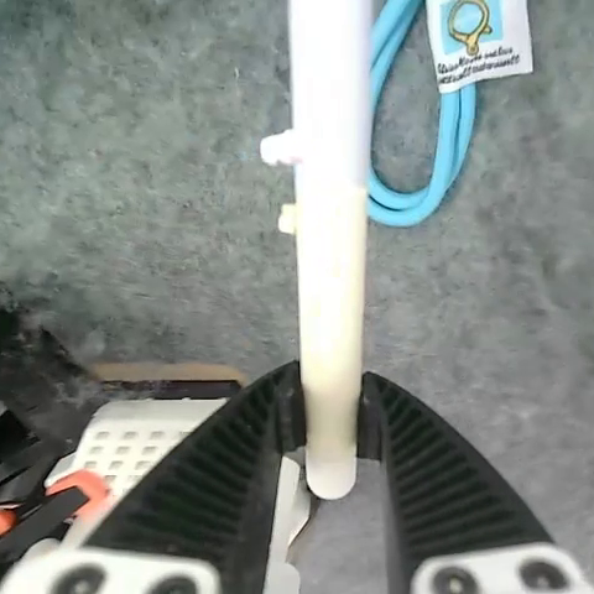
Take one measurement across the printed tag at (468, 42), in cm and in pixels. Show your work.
Physical size ~ 3.1 cm
Edge pixels: (432, 47), (530, 35)
Size in the image = sqrt((530 - 432)**2 + (47 - 35)**2) = 99 px
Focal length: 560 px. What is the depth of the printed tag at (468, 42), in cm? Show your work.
Depth = focal length * physical size / size in the image = 560 * 3.1 / 99 = 17.5 cm
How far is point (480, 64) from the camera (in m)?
0.178
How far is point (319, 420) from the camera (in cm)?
12.3
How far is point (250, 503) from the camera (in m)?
0.090
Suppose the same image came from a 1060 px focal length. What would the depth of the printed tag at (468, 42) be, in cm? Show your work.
Depth = focal length * physical size / size in the image = 1060 * 3.1 / 99 = 33.2 cm
